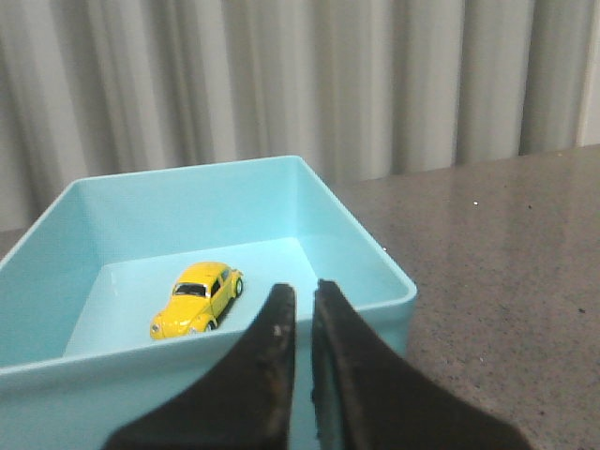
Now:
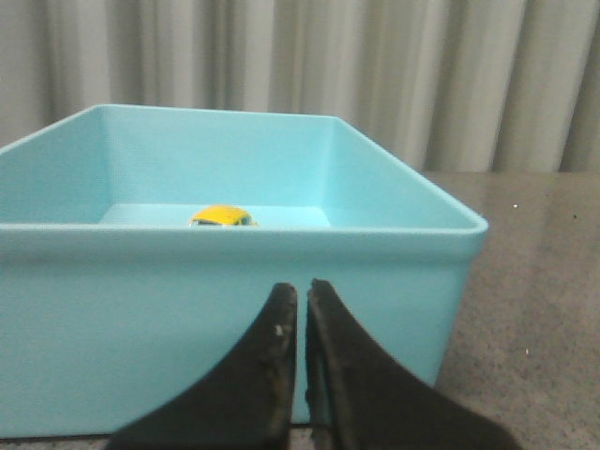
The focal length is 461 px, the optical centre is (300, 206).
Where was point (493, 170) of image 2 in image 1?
[456, 162]
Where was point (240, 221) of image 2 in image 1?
[220, 277]
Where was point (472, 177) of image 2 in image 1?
[436, 177]
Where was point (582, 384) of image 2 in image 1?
[527, 385]
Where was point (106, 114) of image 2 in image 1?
[85, 188]
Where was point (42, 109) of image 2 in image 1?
[22, 179]
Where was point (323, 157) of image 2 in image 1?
[291, 193]
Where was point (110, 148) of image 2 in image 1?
[93, 217]
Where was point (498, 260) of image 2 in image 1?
[458, 267]
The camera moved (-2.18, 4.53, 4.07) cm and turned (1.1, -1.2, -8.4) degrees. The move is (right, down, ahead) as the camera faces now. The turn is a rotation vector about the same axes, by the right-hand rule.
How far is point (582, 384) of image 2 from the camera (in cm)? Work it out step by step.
Same point in image 1: (527, 385)
Lens distortion: small
Corrected for the turn = (527, 385) rotated by (-1.1, 1.2, 8.4) degrees = (511, 430)
Shift in x = 511 − 582 = -71 px
Pixels from centre = 511 − 300 = 211 px
Depth = (focal length × move right − pixels from centre × move ahead) ÷ shift = (461 × (-2.18) − 211 × 4.07) ÷ (-71) = (-1004.98 − 858.77) ÷ (-71) = -1863.75 ÷ (-71) = 26.2 cm
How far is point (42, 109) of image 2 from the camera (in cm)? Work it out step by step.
Same point in image 1: (22, 179)
Lens distortion: small
Corrected for the turn = (22, 179) rotated by (-1.1, 1.2, 8.4) degrees = (42, 149)
Shift in y = 149 − 109 = 40 px
Pixels from centre = 149 − 206 = -57 px
Depth = (focal length × move down − pixels from centre × move ahead) ÷ shift = (461 × 4.53 − (-57) × 4.07) ÷ 40 = (2088.33 − (-231.99)) ÷ 40 = 2320.32 ÷ 40 = 58.0 cm
